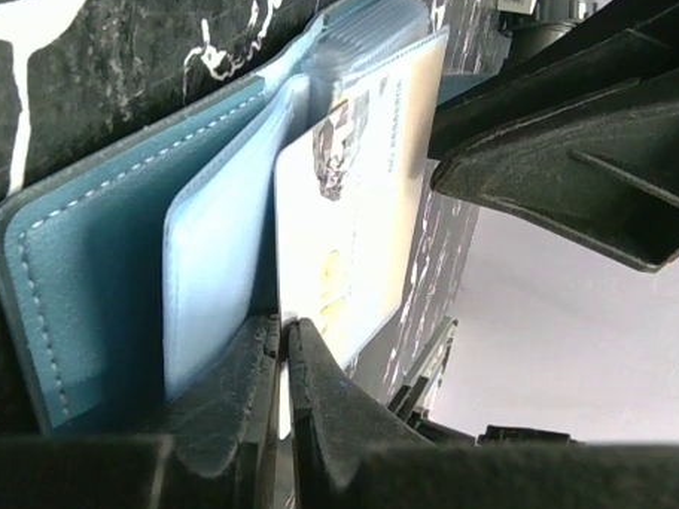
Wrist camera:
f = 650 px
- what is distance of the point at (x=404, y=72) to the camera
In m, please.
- 0.158 m
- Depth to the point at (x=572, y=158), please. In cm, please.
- 18.4 cm
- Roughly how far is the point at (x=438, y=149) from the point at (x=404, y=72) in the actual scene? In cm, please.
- 3.6 cm
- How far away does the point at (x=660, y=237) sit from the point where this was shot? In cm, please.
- 20.5 cm
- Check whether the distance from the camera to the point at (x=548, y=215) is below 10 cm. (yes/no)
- no
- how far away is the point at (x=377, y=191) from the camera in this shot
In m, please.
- 0.168 m
